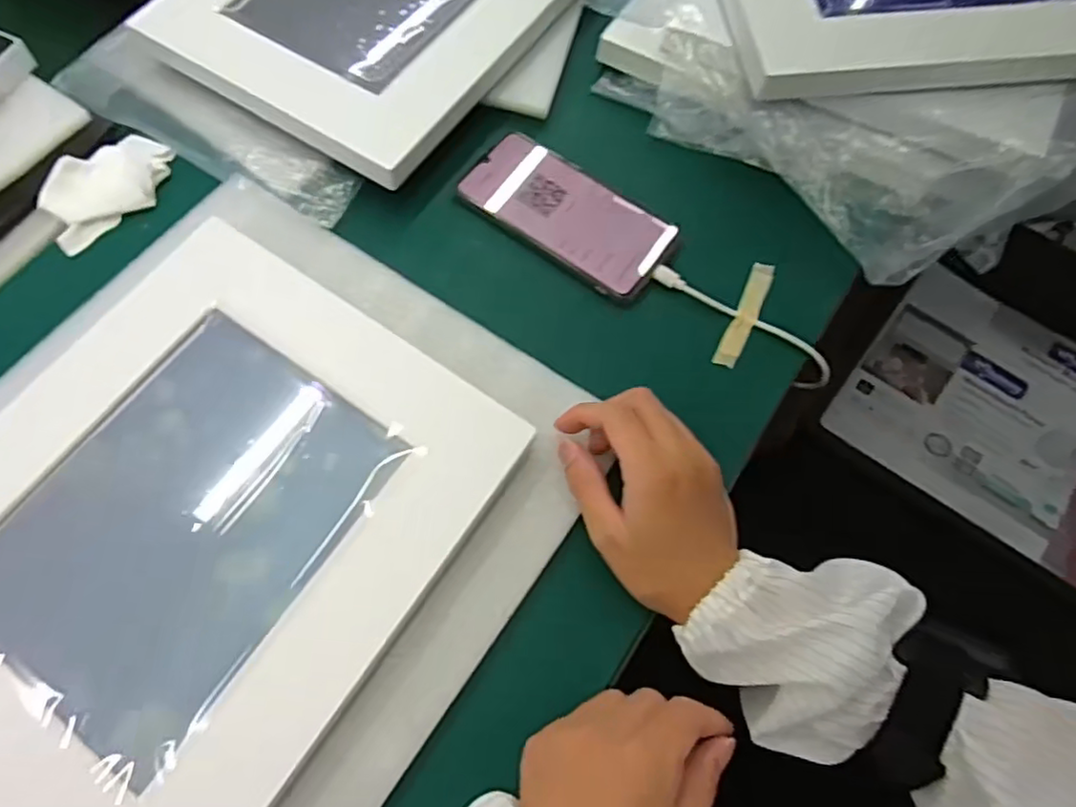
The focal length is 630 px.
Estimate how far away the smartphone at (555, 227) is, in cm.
43.3
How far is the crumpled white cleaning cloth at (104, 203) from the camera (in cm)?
45.0
